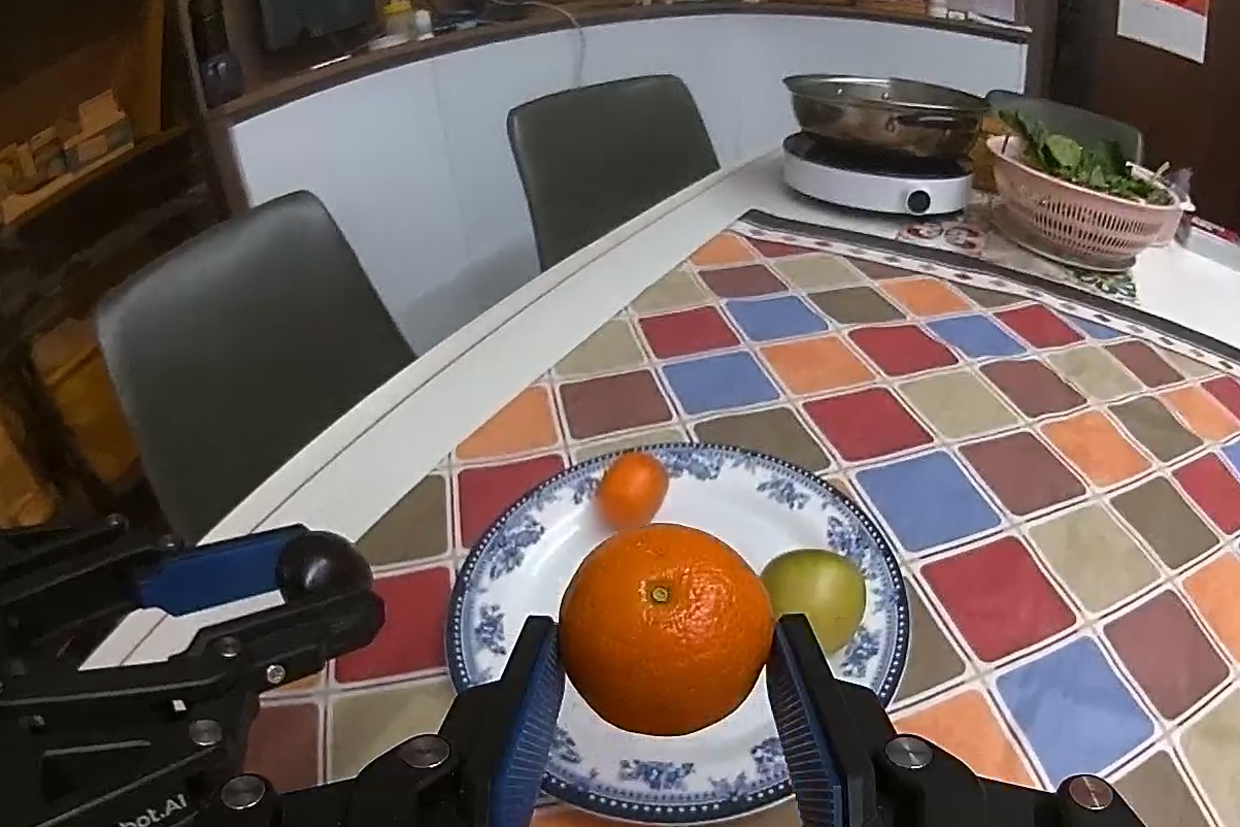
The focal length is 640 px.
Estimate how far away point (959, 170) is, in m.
0.649
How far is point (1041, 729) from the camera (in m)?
0.234
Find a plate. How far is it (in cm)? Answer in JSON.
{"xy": [767, 507], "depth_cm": 34.3}
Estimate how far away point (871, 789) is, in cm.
7.2
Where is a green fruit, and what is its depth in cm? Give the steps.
Position in the image: (812, 582)
Edges: (773, 559), (860, 622)
Size in pixels = √((860 − 773)² + (622 − 559)²) = 107 px
Physical size ≈ 4.6 cm
Distance = focal length × physical size / size in pixels = 640 × 4.6 / 107 = 27.5 cm
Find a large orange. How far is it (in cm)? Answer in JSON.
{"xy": [664, 619], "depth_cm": 10.3}
